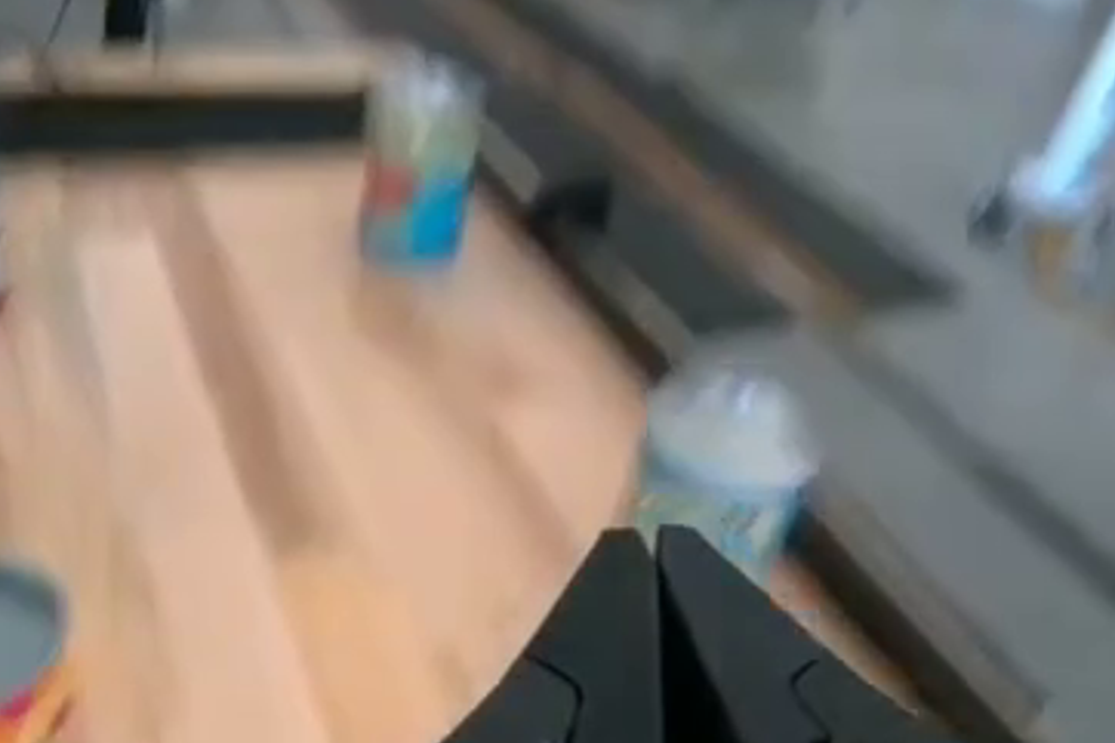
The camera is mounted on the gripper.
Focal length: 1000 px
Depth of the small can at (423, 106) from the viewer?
56.6 centimeters
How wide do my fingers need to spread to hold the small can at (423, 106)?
6.1 centimeters
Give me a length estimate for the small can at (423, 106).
12.2 centimeters
